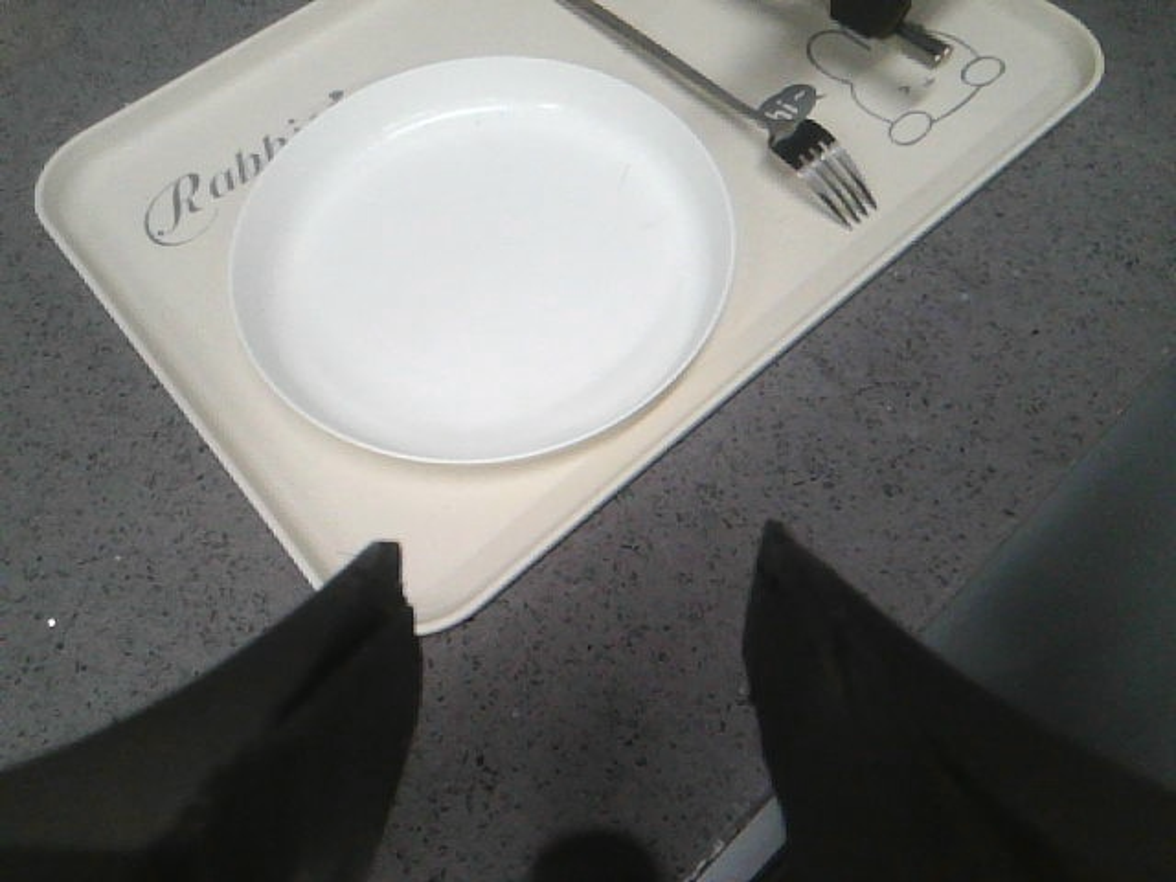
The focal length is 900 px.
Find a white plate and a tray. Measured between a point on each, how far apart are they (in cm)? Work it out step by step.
White plate: at (484, 258), depth ≈ 34.7 cm
Tray: at (140, 197), depth ≈ 37.2 cm
Difference across the image ≈ 14.6 cm
Depth difference = 37.2 − 34.7 = 2.5 cm
Straight-line distance = √(difference across the image² + depth difference²) = √(14.6² + 2.5²) = 14.8 cm
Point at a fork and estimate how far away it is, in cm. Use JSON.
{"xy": [802, 142], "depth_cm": 34.8}
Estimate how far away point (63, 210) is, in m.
0.364
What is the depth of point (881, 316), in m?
0.329
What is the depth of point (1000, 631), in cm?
27.5
